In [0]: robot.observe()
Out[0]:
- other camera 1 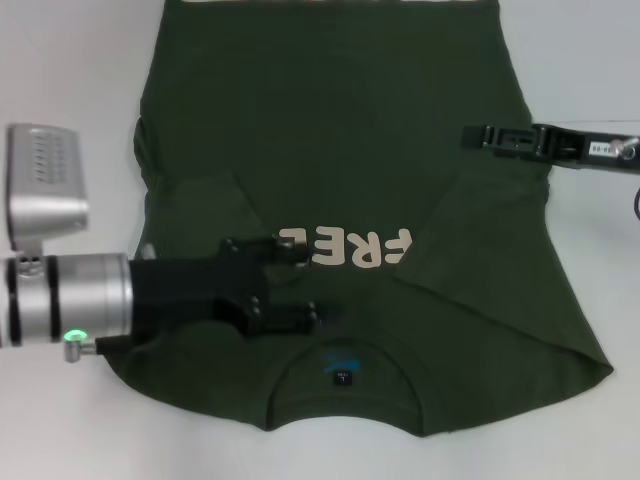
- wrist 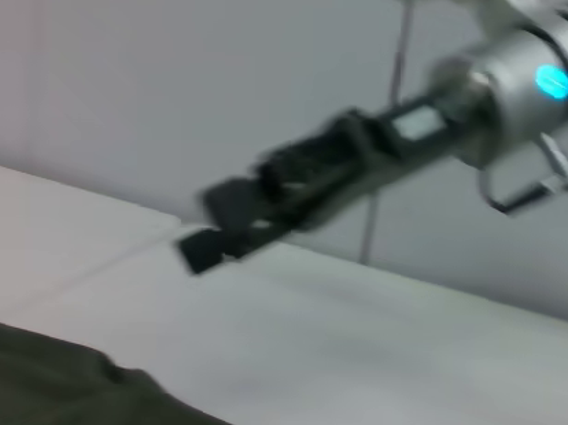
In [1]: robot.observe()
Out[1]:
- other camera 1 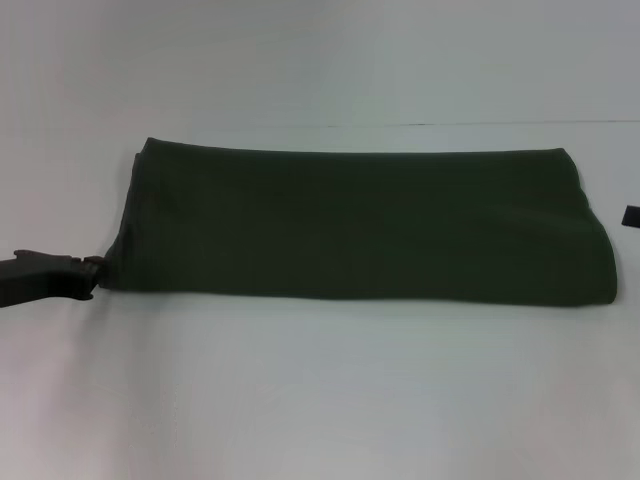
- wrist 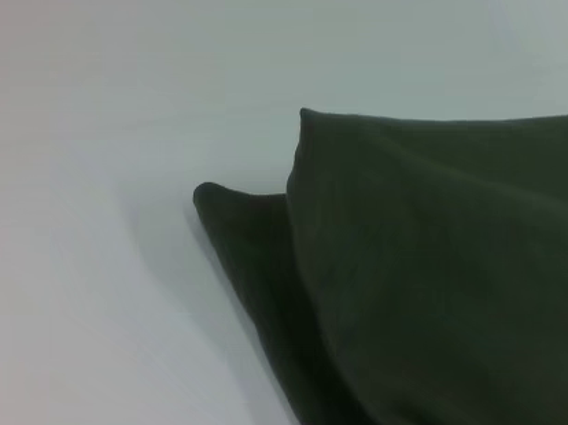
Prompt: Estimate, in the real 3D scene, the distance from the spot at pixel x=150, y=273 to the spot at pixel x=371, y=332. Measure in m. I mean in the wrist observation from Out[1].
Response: They're about 0.090 m apart.

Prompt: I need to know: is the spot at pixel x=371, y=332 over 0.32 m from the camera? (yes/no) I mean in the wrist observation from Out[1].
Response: no

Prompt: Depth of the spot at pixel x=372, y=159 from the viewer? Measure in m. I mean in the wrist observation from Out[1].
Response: 0.260 m.

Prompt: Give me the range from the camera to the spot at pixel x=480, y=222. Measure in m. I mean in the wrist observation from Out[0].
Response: Somewhere near 0.768 m.

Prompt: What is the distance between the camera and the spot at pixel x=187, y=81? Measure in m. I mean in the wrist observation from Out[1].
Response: Approximately 0.387 m.

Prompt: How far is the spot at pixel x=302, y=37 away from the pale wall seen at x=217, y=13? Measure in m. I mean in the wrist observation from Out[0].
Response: Straight line: 0.093 m.

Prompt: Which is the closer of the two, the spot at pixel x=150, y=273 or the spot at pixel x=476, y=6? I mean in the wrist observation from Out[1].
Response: The spot at pixel x=150, y=273 is nearer the lens.

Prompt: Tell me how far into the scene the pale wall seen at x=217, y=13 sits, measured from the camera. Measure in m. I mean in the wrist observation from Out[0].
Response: Depth: 0.823 m.

